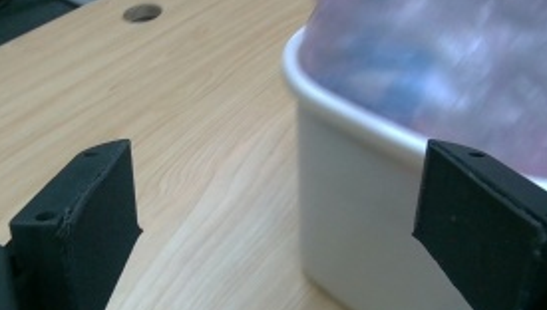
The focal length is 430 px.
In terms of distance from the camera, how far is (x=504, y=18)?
0.163 m

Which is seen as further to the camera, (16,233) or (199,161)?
(199,161)

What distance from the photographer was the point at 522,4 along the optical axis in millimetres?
163

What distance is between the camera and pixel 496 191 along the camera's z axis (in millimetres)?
83

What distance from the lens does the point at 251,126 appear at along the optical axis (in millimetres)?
376

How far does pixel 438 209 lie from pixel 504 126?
0.082 meters

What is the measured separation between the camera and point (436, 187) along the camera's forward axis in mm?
100

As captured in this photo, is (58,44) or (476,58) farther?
(58,44)

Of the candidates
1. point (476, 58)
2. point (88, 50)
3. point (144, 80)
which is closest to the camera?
point (476, 58)

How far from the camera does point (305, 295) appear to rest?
0.877 feet

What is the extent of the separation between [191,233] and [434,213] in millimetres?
223

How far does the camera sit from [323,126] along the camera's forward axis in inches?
6.81

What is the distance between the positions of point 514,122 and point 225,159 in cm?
22.4

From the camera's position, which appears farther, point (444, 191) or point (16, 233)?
point (444, 191)

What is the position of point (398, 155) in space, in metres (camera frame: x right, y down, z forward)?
(0.043, 0.000, 0.154)

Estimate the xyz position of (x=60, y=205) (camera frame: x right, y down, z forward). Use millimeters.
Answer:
(-37, 9, 72)

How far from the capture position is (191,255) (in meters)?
0.286

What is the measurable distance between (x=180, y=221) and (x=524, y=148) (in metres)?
0.218

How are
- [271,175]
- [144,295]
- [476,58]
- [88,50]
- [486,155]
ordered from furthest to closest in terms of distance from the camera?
1. [88,50]
2. [271,175]
3. [144,295]
4. [476,58]
5. [486,155]

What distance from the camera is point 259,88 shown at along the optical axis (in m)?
0.414

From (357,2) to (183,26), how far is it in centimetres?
37.5

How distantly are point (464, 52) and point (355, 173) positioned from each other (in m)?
0.060

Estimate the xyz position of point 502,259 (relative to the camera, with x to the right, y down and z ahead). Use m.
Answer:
(0.041, 0.019, 0.080)
